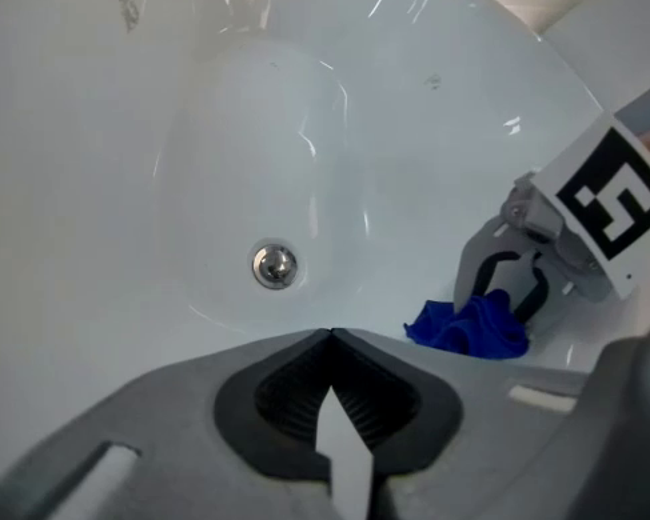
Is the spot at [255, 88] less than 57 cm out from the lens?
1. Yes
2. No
1
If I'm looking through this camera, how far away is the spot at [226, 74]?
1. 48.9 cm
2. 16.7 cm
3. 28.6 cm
3
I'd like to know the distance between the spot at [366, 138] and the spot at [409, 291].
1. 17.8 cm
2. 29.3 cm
2
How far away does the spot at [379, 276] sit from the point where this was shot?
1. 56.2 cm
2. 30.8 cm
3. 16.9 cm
2
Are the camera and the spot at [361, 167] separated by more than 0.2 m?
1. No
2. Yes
2
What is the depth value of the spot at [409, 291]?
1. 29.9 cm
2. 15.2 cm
1
